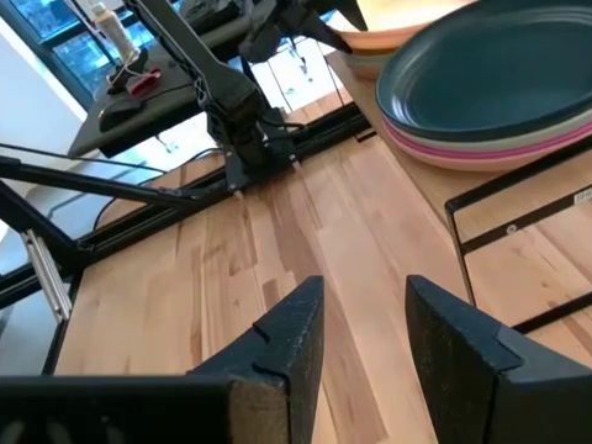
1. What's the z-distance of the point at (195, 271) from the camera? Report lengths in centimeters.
Depth: 59.5 cm.
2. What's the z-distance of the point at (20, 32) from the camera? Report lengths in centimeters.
Depth: 319.5 cm.
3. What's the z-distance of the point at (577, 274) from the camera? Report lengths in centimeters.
Depth: 35.1 cm.
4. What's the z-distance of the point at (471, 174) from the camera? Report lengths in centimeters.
Depth: 28.3 cm.
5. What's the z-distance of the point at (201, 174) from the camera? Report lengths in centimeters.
Depth: 79.1 cm.
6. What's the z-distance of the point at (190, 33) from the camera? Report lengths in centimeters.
Depth: 55.7 cm.
